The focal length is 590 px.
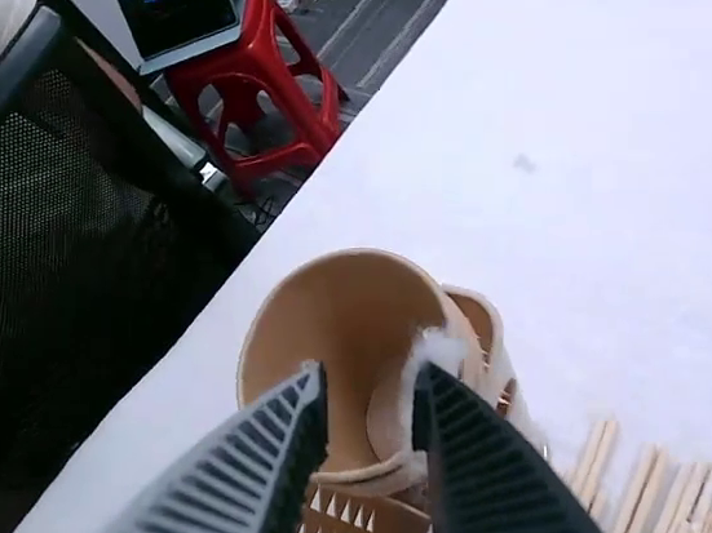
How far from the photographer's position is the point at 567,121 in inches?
14.91

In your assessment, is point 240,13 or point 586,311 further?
point 240,13

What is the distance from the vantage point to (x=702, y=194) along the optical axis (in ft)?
1.101

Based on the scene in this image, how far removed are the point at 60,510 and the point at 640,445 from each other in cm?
34.8

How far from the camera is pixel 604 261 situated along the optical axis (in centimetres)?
33.7

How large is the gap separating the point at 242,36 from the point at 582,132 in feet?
2.356

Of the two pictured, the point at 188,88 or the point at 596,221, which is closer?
the point at 596,221

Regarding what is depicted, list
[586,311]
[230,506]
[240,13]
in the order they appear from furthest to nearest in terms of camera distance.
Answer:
[240,13] → [586,311] → [230,506]

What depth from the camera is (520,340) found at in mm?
332

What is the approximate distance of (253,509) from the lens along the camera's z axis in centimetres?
9.2

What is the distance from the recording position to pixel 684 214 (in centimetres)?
33.5

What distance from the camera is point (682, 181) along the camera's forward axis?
1.122 ft

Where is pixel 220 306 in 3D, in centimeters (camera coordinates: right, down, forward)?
(-9.3, 2.8, 40.2)

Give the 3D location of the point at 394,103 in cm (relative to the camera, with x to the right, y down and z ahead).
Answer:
(2.8, -11.8, 42.6)

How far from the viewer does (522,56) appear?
409 mm

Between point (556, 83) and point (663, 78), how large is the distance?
0.063m

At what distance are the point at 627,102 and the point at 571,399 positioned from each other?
190 mm
